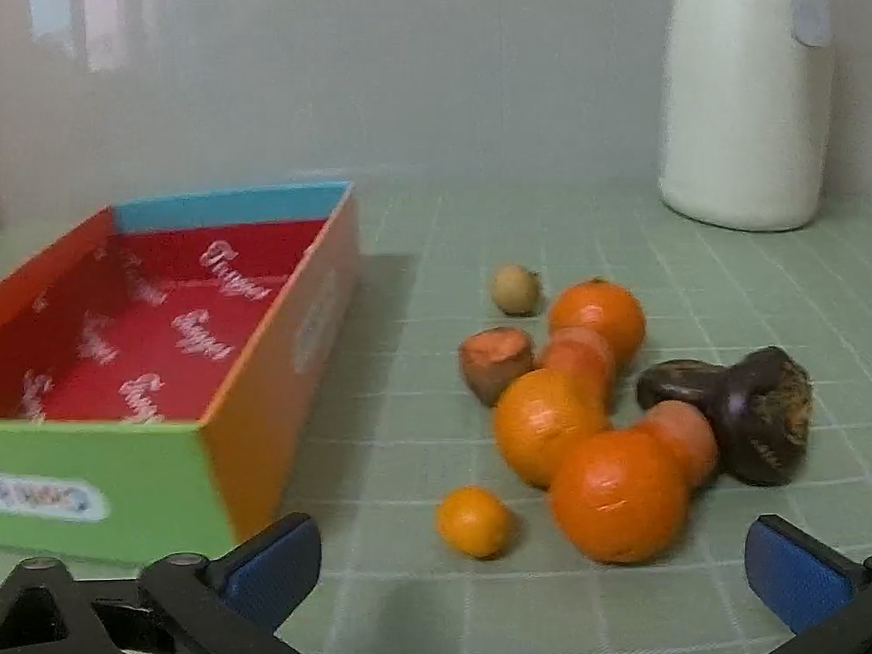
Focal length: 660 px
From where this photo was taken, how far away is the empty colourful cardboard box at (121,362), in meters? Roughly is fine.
Approximately 0.30 m
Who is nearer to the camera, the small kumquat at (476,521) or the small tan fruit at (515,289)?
The small kumquat
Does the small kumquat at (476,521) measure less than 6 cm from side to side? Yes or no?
Yes
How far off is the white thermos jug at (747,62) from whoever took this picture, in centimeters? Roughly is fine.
Approximately 41 cm
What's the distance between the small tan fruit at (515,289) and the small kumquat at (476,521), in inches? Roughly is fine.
Approximately 6 in
